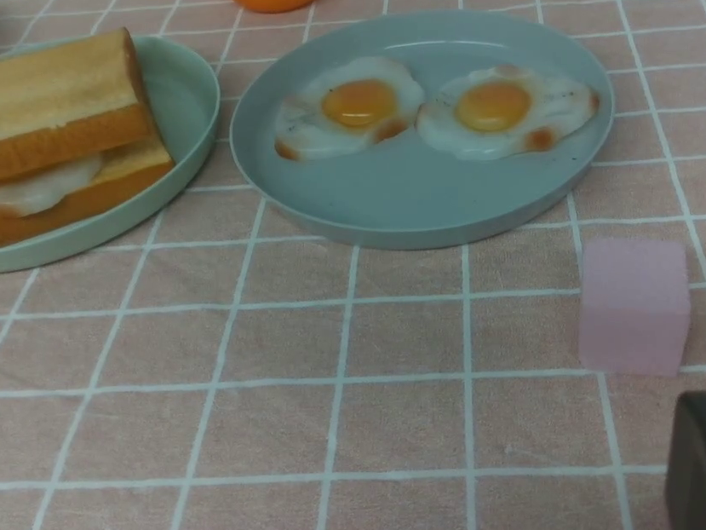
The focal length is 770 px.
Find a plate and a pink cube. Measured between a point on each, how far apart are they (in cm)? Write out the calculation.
Plate: at (186, 103), depth ~ 42.2 cm
Pink cube: at (634, 303), depth ~ 25.4 cm
Difference across the image ~ 22.1 cm
Depth difference = 42.2 - 25.4 = 16.8 cm
Straight-line distance = sqrt(difference across the image**2 + depth difference**2) = sqrt(22.1**2 + 16.8**2) = 27.8 cm
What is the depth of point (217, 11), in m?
0.51
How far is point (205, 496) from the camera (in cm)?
25.7
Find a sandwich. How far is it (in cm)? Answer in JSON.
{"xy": [12, 124], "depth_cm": 34.6}
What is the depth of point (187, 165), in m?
0.36
